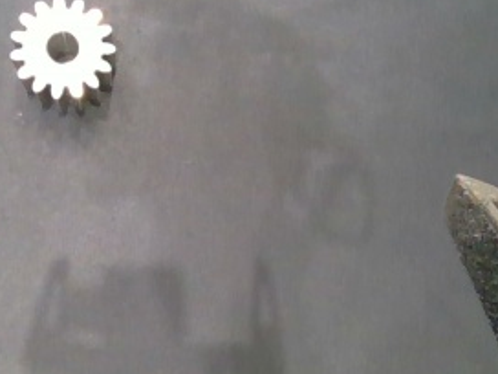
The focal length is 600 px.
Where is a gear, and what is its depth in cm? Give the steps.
Location: (63, 57)
Endpoints: (17, 49), (112, 58)
Size in pixels = sqrt((112 - 17)^2 + (58 - 49)^2) = 95 px
Real size: about 4.5 cm
Depth = focal length * real size / size in pixels = 600 * 4.5 / 95 = 28.4 cm
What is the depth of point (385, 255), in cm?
32.2
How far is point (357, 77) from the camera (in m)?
0.327
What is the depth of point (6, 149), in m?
0.311
